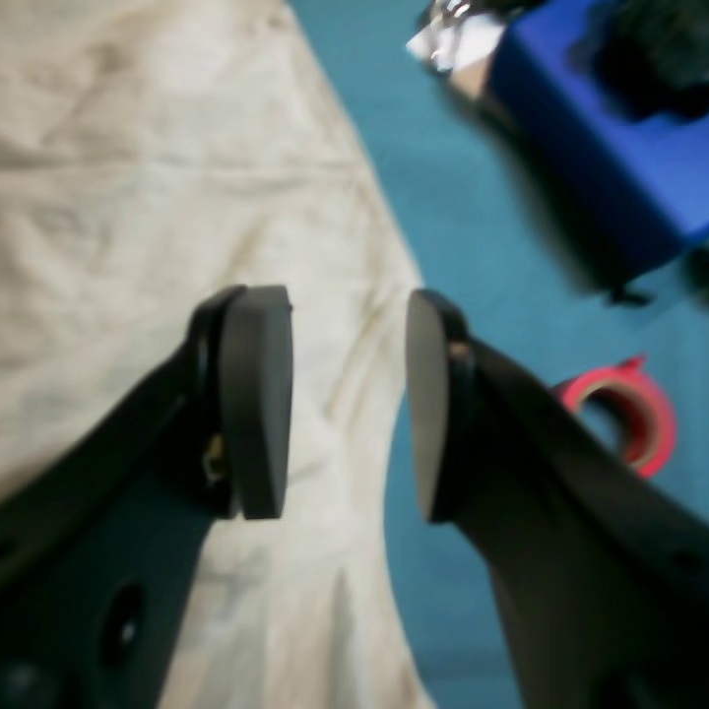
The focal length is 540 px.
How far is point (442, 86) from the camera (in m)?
0.253
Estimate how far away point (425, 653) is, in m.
0.205
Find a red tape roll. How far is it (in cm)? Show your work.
Position in the image: (620, 385)
Edges: (593, 370), (673, 449)
Size in the image = √((673 − 593)² + (449 − 370)²) = 112 px
Real size ≈ 4.4 cm
Distance = focal length × real size ÷ size in the image = 540 × 4.4 ÷ 112 = 21.2 cm
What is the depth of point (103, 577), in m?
0.063
